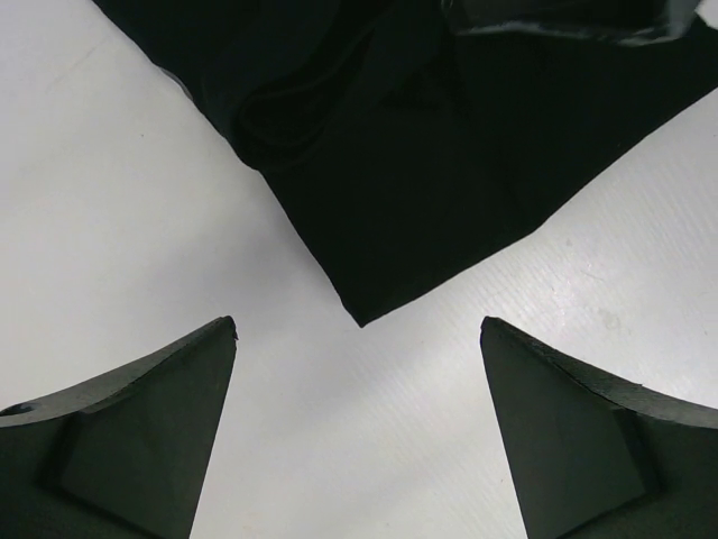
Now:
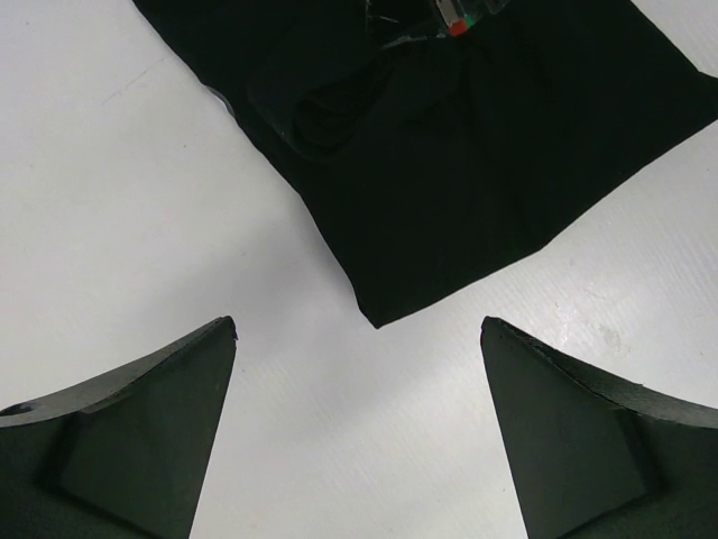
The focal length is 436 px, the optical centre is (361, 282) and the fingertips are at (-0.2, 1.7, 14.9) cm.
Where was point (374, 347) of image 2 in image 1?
[361, 339]
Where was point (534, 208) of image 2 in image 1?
[526, 187]
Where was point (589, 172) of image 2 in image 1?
[585, 145]
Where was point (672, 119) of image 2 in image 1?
[675, 83]
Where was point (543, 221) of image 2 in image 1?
[537, 200]
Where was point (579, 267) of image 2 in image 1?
[576, 248]
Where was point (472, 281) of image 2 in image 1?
[463, 269]
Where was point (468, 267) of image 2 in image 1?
[457, 256]
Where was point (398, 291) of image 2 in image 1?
[383, 286]
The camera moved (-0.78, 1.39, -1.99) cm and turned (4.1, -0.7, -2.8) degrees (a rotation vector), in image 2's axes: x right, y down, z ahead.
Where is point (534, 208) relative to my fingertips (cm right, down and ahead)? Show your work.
In image 1: (526, 187)
Lens distortion: small
With the camera's turn undone = (526, 187) rotated by (-4.1, 0.7, 2.8) degrees = (534, 227)
Parallax in y = 227 − 208 = 19 px
Pixels from centre = 227 − 282 = -55 px
Depth = (focal length × move down − pixels from centre × move ahead) ÷ parallax = (436 × 1.39 − (-55) × (-1.99)) ÷ 19 = (606.04 − 109.45) ÷ 19 = 496.59 ÷ 19 = 26.1 cm
Right of the camera = (x − centre x) × depth ÷ focal length = (534 − 361) × 26.1 ÷ 436 = 10.4 cm
Down from the camera = (y − centre y) × depth ÷ focal length = (208 − 282) × 26.1 ÷ 436 = -4.4 cm
Offset = (right, down, depth) − fingertips = (10.4, -4.4, 26.1) − (-0.2, 1.7, 14.9) = (10.6, -6.1, 11.2) cm
If I closed now, would that point be between the fingertips? no
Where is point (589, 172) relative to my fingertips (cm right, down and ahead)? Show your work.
In image 1: (585, 145)
Lens distortion: small
With the camera's turn undone = (585, 145) rotated by (-4.1, 0.7, 2.8) degrees = (593, 189)
Parallax in y = 189 − 172 = 17 px
Pixels from centre = 189 − 282 = -93 px
Depth = (focal length × move down − pixels from centre × move ahead) ÷ parallax = (436 × 1.39 − (-93) × (-1.99)) ÷ 17 = (606.04 − 185.07) ÷ 17 = 420.97 ÷ 17 = 24.8 cm
Right of the camera ≈ 13.2 cm
Down from the camera ≈ -6.4 cm
Offset = (right, down, depth) − fingertips = (13.2, -6.4, 24.8) − (-0.2, 1.7, 14.9) = (13.4, -8.1, 9.9) cm
If I closed now, would that point be between the fingertips? no
